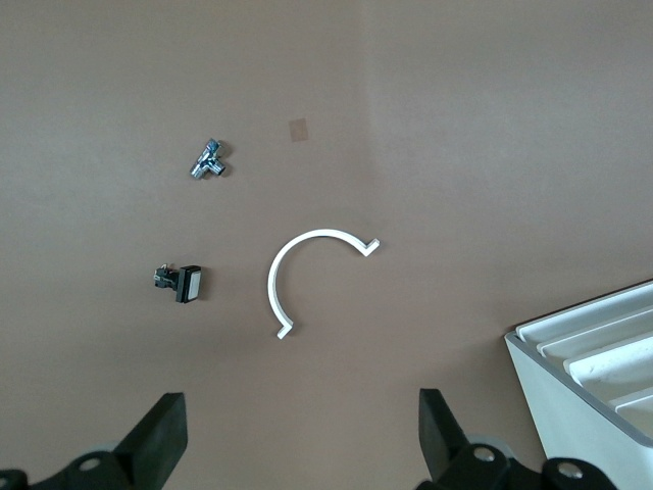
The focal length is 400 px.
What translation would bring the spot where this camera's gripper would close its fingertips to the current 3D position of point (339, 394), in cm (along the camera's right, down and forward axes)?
(2.5, 15.8, 43.4)

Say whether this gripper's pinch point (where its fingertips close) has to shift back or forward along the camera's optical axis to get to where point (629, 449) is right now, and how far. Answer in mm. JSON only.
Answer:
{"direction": "forward", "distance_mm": 163}

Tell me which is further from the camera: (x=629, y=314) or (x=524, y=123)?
(x=524, y=123)

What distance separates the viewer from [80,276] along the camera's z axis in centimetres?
58.7

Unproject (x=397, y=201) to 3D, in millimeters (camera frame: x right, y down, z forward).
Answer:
(96, -68, 563)

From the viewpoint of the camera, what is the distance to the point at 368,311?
1.911ft

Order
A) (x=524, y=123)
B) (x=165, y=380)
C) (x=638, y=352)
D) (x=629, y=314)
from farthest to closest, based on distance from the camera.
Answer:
(x=165, y=380), (x=524, y=123), (x=629, y=314), (x=638, y=352)

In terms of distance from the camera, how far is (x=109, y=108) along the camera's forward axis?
21.91 inches

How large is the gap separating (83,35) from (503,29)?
1.900 ft

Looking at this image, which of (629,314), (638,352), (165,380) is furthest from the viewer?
(165,380)

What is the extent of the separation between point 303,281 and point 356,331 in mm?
108

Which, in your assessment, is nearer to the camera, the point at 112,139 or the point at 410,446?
the point at 112,139

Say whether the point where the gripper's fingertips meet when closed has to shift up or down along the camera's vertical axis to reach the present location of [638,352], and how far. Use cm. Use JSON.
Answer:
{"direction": "down", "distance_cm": 4.9}

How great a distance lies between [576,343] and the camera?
19.29 inches

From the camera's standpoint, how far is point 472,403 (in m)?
0.595

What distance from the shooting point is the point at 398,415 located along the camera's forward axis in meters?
0.600

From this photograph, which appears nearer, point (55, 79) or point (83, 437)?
point (55, 79)

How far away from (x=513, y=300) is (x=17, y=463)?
809mm

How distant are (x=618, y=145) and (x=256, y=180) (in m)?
0.509

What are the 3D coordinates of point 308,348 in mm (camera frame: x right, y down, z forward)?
(-31, 148, 591)

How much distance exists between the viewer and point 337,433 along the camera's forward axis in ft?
1.989

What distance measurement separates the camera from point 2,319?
1.960ft

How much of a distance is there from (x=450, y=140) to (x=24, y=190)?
2.028ft

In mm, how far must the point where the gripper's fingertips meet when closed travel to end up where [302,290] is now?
418

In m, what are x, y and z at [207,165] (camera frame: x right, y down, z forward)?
(-0.170, -0.116, 0.550)

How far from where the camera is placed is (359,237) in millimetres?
570

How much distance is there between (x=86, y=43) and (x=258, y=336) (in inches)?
18.90
